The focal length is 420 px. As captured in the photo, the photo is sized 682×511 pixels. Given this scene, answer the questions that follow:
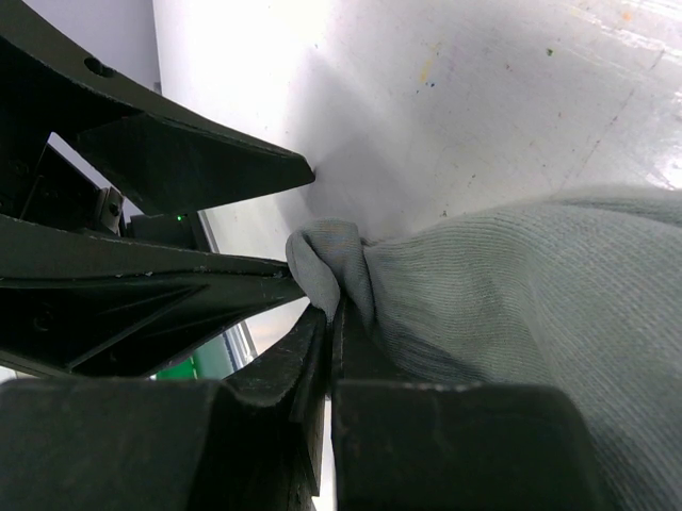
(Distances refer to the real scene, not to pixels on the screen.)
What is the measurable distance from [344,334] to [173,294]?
0.196ft

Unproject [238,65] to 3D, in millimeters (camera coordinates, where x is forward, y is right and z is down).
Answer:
(239, -64, -108)

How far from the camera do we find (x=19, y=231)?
0.100 metres

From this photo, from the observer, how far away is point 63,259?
103 mm

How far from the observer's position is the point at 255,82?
21.8 cm

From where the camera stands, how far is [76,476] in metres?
0.029

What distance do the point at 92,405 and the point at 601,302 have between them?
2.69 inches

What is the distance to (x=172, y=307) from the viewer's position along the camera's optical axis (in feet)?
0.427

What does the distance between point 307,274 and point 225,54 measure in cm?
19.5

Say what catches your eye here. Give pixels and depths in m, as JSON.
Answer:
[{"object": "sock", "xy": [512, 297], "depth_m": 0.085}]

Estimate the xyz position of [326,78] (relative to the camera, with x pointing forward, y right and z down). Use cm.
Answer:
(14.8, -0.8, -6.2)

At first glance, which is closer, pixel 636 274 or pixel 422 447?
pixel 422 447

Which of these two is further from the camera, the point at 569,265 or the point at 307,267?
the point at 307,267

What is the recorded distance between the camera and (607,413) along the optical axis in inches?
2.59

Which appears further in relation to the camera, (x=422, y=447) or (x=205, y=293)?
(x=205, y=293)

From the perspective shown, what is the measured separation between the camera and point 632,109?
63 mm

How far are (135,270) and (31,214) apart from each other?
0.052 meters

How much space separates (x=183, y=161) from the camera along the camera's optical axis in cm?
15.9
